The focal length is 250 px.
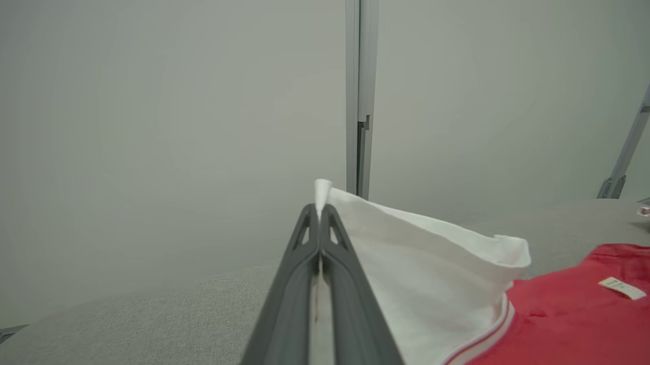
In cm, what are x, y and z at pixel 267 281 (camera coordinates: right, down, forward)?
(-7.1, 10.9, 30.8)

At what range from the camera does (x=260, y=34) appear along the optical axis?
0.473 metres

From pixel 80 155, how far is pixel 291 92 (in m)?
0.444

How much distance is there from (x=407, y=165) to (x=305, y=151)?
28.0 cm

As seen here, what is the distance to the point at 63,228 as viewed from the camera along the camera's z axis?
52.4cm

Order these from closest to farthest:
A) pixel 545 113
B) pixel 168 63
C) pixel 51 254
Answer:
pixel 168 63
pixel 51 254
pixel 545 113

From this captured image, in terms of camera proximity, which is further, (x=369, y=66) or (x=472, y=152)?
(x=472, y=152)

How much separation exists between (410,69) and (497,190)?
0.491 m

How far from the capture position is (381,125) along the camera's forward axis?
60.9cm

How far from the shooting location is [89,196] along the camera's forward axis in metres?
0.512

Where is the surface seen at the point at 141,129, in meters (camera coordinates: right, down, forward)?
(-0.368, -0.130, 0.488)

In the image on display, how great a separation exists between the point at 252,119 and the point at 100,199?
0.372 meters

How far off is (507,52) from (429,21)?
0.231m

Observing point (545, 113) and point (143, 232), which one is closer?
point (143, 232)

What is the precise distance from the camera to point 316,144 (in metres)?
0.588

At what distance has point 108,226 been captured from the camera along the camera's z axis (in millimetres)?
548

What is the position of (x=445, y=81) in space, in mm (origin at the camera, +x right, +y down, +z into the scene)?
(291, -272, 595)

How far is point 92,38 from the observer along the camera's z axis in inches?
16.18

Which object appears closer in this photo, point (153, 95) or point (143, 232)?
point (153, 95)

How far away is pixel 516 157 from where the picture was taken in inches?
29.00

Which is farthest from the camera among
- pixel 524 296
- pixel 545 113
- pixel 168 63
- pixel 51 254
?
pixel 545 113

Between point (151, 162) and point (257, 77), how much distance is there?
28.5 cm

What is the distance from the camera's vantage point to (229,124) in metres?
0.526
